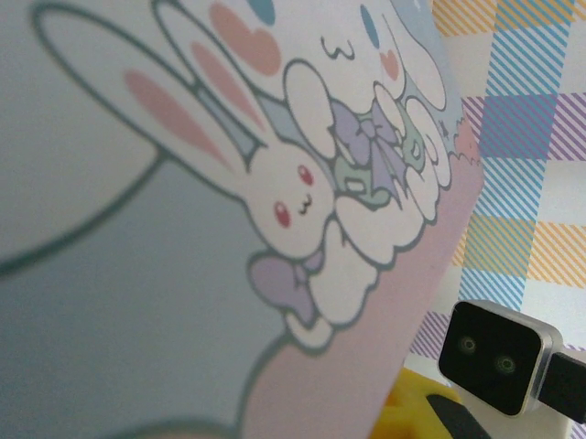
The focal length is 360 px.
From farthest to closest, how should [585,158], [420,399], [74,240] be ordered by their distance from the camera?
[585,158] → [420,399] → [74,240]

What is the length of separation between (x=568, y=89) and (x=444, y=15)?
202 millimetres

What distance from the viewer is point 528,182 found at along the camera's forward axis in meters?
0.51

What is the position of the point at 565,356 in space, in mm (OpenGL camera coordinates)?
(119, -58, -152)

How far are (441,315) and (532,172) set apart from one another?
26.4 centimetres

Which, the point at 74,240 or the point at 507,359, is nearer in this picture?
the point at 74,240

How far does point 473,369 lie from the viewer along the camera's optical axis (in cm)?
16.8

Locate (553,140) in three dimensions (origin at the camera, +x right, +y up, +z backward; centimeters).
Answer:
(36.6, 11.1, -48.9)

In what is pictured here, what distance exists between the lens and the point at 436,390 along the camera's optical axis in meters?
0.06

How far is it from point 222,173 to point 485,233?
595 millimetres

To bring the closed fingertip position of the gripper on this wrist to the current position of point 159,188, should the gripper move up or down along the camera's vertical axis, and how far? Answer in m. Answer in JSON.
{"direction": "up", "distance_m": 0.039}

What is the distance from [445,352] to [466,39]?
0.52 m

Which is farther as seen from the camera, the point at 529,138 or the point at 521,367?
the point at 529,138

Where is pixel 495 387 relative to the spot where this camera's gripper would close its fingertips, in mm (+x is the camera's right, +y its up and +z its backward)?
(93, -40, -68)

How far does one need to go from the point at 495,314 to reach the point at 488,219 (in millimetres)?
438

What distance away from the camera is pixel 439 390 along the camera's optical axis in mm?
63

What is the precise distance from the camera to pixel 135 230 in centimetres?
3.7

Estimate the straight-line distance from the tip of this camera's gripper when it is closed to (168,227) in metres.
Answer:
0.07

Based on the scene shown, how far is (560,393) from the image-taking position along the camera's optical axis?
15.0 cm

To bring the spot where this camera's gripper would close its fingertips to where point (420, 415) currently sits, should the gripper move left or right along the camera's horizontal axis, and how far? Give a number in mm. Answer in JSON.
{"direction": "right", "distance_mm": 20}

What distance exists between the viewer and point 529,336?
0.15m

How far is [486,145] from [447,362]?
455 mm

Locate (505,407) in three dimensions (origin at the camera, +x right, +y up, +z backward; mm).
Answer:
(97, -83, -157)

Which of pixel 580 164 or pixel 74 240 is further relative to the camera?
pixel 580 164

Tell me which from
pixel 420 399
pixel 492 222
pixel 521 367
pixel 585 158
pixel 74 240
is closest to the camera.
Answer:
pixel 74 240

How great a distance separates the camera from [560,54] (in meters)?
0.47

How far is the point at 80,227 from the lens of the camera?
0.03m
